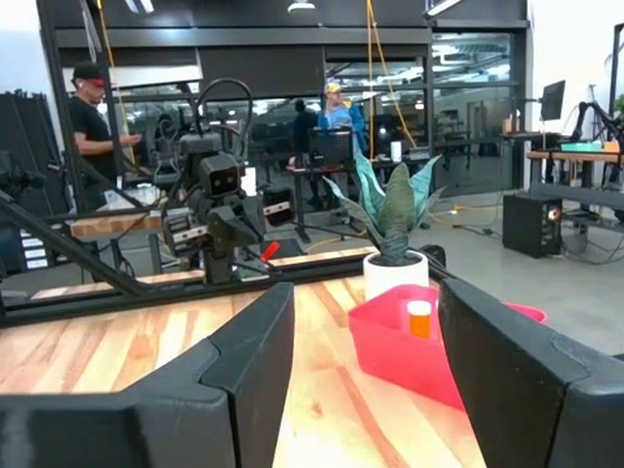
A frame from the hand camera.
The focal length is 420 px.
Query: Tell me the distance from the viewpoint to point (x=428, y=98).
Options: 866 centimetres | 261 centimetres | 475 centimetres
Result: 475 centimetres
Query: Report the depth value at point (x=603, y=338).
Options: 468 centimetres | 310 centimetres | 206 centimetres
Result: 206 centimetres
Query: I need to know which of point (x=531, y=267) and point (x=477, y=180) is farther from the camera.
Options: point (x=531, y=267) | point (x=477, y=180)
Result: point (x=477, y=180)
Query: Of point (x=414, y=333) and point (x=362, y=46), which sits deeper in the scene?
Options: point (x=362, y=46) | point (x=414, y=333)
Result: point (x=362, y=46)
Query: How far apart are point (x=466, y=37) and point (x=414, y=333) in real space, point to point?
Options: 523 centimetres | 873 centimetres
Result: 523 centimetres
